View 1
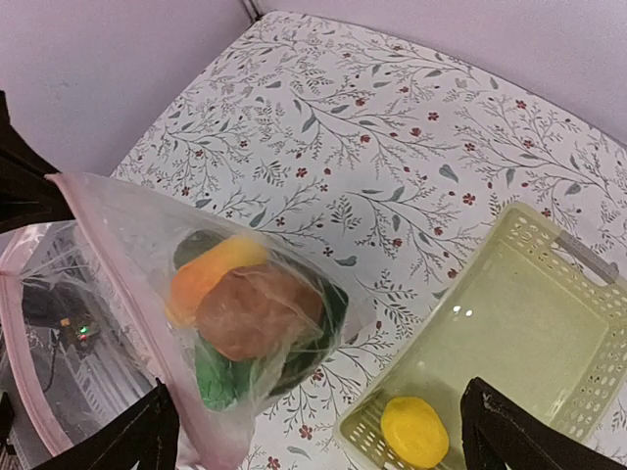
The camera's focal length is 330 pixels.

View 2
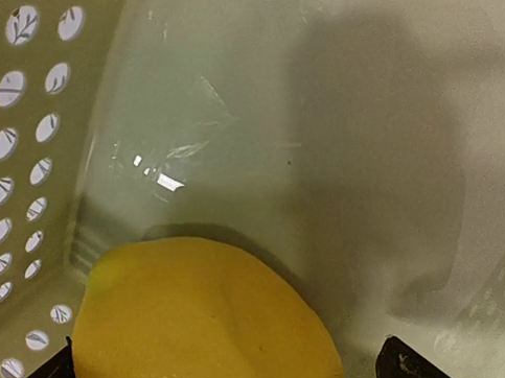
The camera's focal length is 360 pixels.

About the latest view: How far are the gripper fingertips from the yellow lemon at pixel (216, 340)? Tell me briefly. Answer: My estimate: 1.0in.
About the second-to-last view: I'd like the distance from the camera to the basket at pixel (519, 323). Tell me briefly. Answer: Looks like 12.7in.
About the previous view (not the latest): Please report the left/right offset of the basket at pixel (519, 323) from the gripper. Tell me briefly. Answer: About 9.2in to the right, I think.
